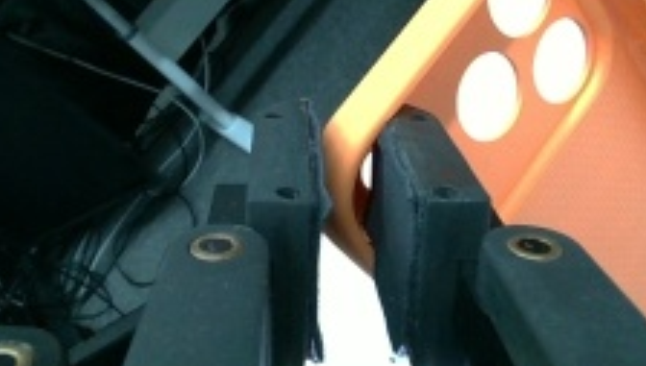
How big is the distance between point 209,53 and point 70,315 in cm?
92.8

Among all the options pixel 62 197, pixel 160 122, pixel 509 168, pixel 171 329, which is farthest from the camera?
pixel 160 122

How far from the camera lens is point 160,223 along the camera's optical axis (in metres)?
1.629

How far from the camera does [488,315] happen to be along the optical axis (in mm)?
73

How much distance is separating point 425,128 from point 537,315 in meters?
0.043

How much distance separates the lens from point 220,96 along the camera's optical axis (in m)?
1.825

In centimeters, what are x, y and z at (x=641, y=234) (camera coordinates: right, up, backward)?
(8.5, -1.4, -17.1)

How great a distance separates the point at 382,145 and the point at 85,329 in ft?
5.094

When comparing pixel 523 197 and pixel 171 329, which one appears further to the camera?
pixel 523 197

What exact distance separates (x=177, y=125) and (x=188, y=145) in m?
0.136

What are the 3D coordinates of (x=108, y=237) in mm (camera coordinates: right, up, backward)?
(-602, -152, -1733)

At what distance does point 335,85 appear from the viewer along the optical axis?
152.1 centimetres

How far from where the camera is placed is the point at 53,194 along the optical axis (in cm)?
161.6

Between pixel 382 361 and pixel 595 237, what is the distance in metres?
0.116

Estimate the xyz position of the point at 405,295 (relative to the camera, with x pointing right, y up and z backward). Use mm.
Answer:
(11, -15, -86)

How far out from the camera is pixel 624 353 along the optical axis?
5.9cm

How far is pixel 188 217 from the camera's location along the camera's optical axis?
1.565 meters

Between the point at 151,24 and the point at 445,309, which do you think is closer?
the point at 445,309

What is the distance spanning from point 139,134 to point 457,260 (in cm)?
189.0

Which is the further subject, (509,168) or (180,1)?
(180,1)

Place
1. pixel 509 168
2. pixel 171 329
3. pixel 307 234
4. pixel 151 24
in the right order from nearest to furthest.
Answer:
pixel 171 329
pixel 307 234
pixel 509 168
pixel 151 24

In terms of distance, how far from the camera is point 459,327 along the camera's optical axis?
8.4 centimetres

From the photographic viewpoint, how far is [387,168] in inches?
3.69
